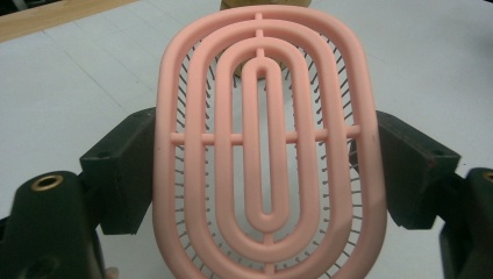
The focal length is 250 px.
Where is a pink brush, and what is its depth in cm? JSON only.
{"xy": [236, 233], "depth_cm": 7.4}
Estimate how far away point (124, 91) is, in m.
0.222
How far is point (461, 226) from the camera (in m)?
0.061
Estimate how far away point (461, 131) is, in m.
0.225
